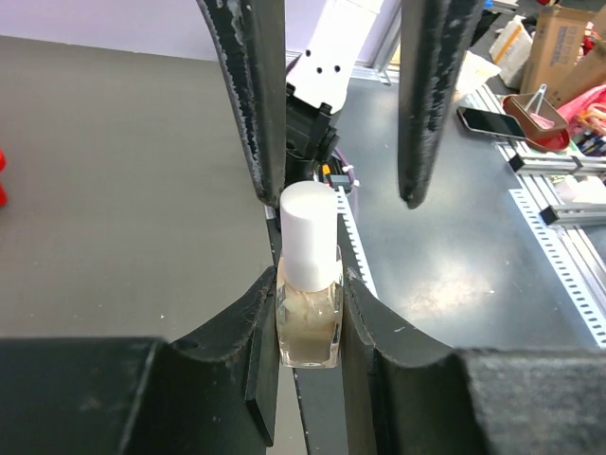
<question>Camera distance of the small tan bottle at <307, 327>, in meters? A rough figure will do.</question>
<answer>About 0.11 meters</answer>
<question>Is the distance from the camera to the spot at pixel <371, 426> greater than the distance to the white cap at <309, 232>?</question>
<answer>No</answer>
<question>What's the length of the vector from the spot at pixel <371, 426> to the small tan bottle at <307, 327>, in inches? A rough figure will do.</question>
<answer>About 2 inches</answer>
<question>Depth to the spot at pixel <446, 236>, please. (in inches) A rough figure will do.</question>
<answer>About 23 inches</answer>
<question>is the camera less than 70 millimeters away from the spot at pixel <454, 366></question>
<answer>Yes</answer>
